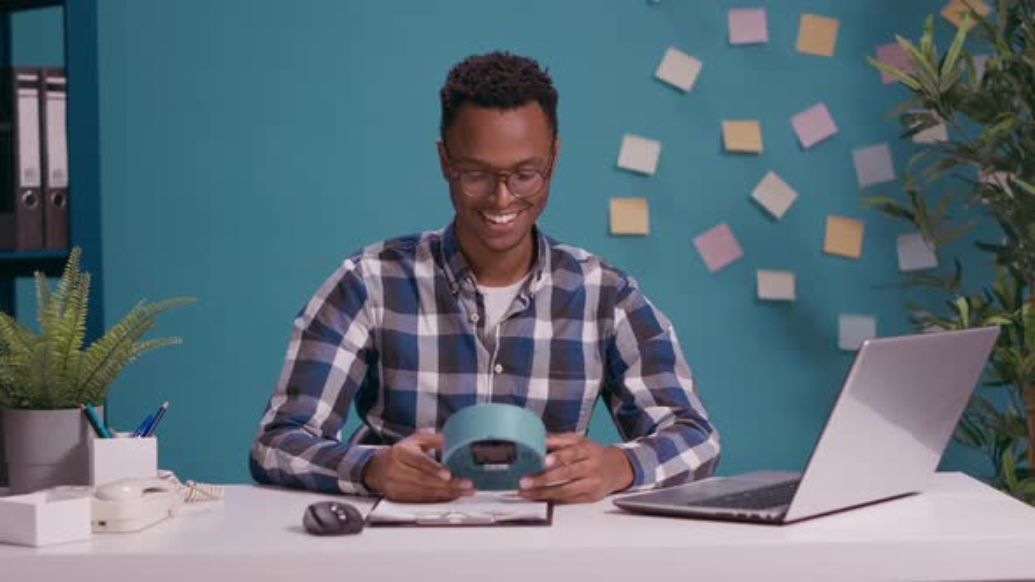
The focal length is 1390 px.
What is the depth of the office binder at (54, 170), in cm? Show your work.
Opposite edges: (53, 68), (56, 249)
Real span ≈ 32.0 cm
Span in the image = √((56 − 53)² + (249 − 68)²) = 181 px
Depth = focal length × real span ÷ span in the image = 1390 × 32.0 ÷ 181 = 245.7 cm
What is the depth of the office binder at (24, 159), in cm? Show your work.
Opposite edges: (26, 68), (26, 251)
Real span ≈ 32.2 cm
Span in the image = 251 − 68 = 183 px
Depth = focal length × real span ÷ span in the image = 1390 × 32.2 ÷ 183 = 244.6 cm
